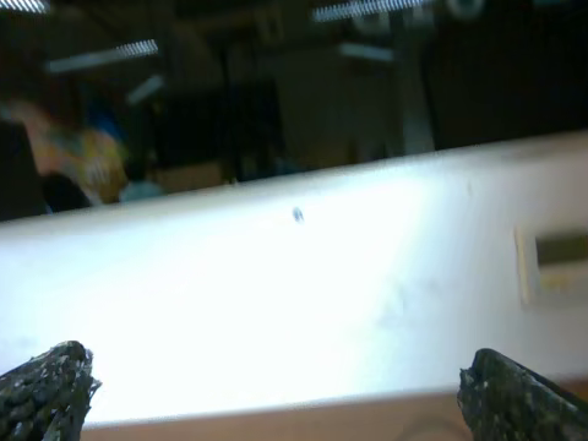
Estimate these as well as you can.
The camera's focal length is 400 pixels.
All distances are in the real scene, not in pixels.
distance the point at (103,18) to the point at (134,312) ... 57.3 centimetres
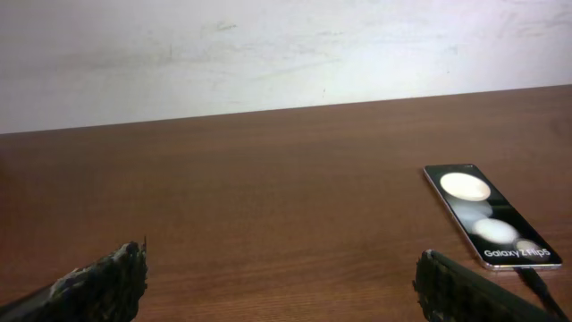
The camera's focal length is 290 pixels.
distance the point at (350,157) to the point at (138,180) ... 32.9 centimetres
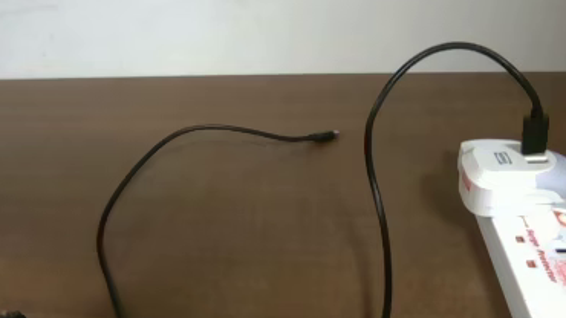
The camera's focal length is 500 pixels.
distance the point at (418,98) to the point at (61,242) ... 39.2 centimetres
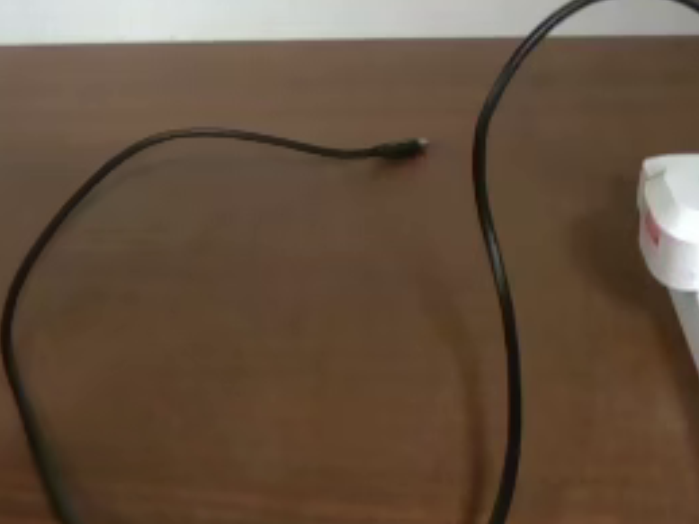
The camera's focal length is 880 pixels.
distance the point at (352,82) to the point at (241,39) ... 11.1 centimetres
